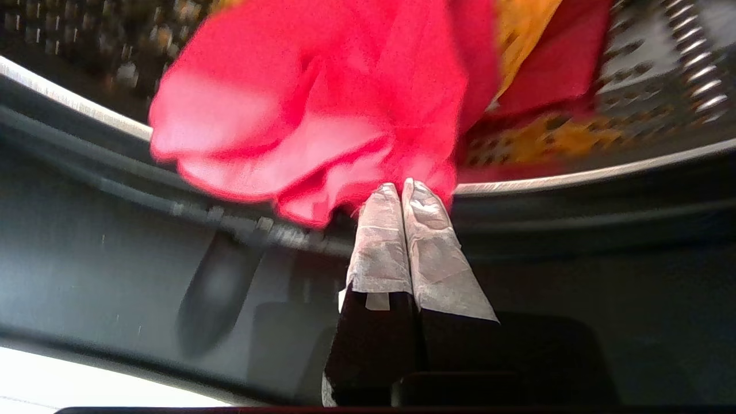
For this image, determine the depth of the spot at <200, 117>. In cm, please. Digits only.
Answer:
14.5
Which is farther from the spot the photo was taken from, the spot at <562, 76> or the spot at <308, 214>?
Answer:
spot at <562, 76>
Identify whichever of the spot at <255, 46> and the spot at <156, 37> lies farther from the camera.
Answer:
spot at <156, 37>
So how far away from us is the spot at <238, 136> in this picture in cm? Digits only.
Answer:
14.5
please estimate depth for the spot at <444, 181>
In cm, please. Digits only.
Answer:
13.7
